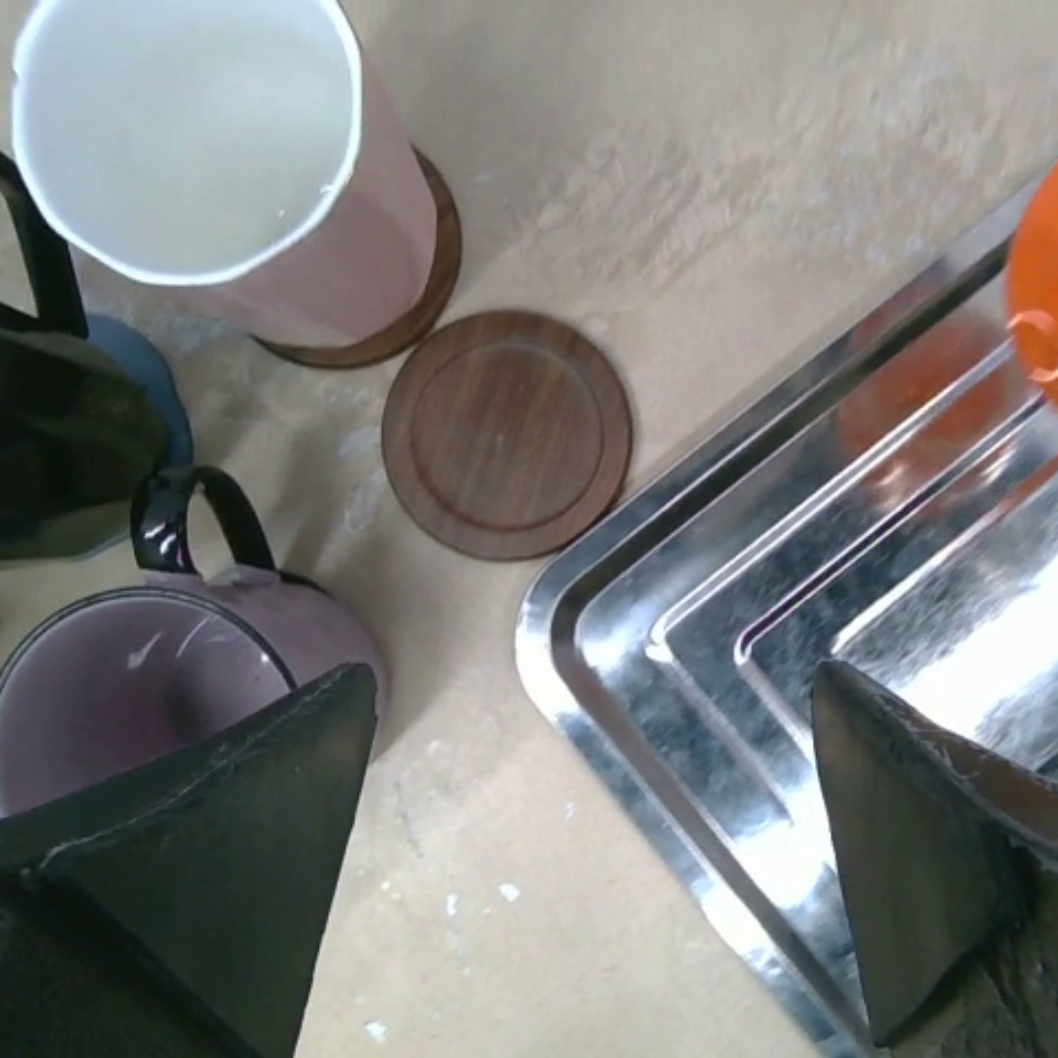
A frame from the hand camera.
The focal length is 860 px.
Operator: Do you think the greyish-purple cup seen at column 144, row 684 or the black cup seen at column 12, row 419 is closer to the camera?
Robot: The black cup
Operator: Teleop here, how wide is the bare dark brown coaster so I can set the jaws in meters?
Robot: About 0.090 meters
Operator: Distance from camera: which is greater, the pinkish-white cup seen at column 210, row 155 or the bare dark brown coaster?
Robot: The bare dark brown coaster
